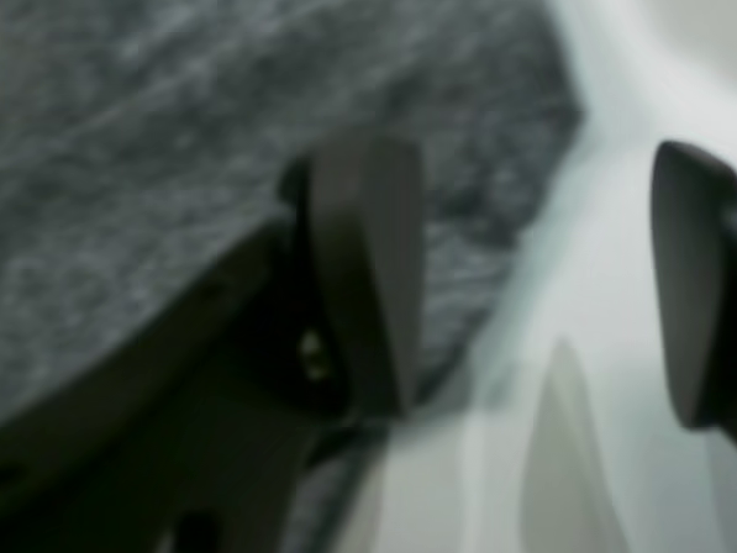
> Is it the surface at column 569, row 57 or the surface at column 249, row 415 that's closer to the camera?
the surface at column 249, row 415
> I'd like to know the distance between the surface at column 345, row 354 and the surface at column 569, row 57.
10.8cm
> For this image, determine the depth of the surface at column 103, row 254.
17.5cm
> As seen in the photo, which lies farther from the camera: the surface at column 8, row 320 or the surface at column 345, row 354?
the surface at column 8, row 320
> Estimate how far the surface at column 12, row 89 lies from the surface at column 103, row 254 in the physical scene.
4.8cm
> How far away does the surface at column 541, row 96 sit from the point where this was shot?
16.1cm
